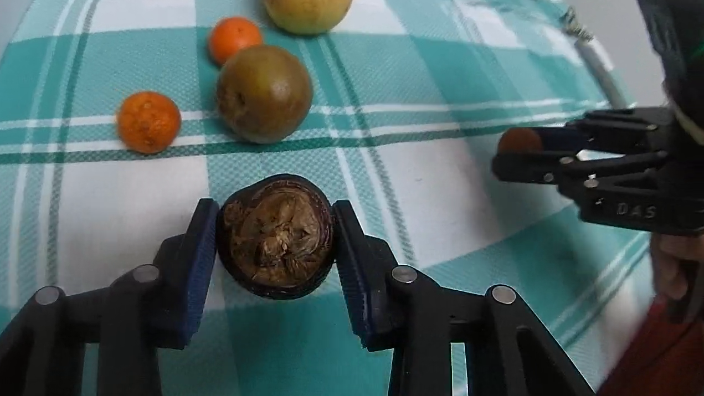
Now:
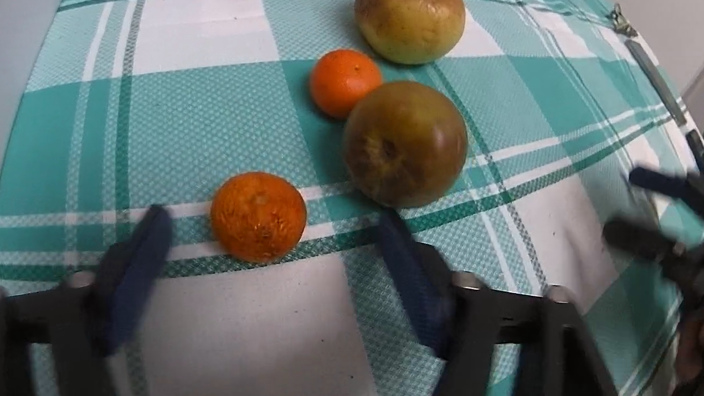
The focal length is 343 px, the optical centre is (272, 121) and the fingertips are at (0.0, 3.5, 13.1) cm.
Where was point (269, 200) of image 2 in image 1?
[152, 106]
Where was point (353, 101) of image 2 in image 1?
[230, 56]
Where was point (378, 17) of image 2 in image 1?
out of view
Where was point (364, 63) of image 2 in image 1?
[249, 29]
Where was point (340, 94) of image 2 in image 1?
[227, 50]
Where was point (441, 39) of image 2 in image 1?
[320, 12]
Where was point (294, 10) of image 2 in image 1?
out of view
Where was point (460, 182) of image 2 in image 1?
[317, 123]
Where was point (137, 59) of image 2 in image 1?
[94, 22]
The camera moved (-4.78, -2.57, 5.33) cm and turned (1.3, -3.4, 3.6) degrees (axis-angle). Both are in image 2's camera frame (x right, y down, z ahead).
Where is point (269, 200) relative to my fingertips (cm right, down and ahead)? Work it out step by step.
Same point in image 1: (152, 106)
Lens distortion: too large to triangulate
Estimated depth: about 10.7 cm
Right of the camera = (x - centre x) * depth / focal length = (269 - 272) * 10.7 / 343 = -0.1 cm
Down from the camera = (y - centre y) * depth / focal length = (200 - 121) * 10.7 / 343 = 2.5 cm
From the fingertips = (right, down, depth) - fingertips = (-0.1, 2.5, 10.7) - (0.0, 3.5, 13.1) = (-0.1, -1.0, -2.4) cm
Between the fingers? maybe
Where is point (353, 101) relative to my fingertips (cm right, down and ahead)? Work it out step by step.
Same point in image 1: (230, 56)
Lens distortion: small
Corrected for the turn = (230, 56) rotated by (-1.3, 3.4, -3.6) degrees = (247, 66)
Shift in x = 247 - 353 = -106 px
Pixels from centre = 247 - 272 = -25 px
Depth = (focal length * move right - pixels from centre * move ahead) / shift = (343 * (-4.78) - (-25) * 5.33) / (-106) = (-1639.54 - (-133.25)) / (-106) = -1506.29 / (-106) = 14.2 cm
Right of the camera = (x - centre x) * depth / focal length = (353 - 272) * 14.2 / 343 = 3.4 cm
Down from the camera = (y - centre y) * depth / focal length = (101 - 121) * 14.2 / 343 = -0.8 cm
From the fingertips = (right, down, depth) - fingertips = (3.4, -0.8, 14.2) - (0.0, 3.5, 13.1) = (3.4, -4.3, 1.1) cm
Between the fingers? no
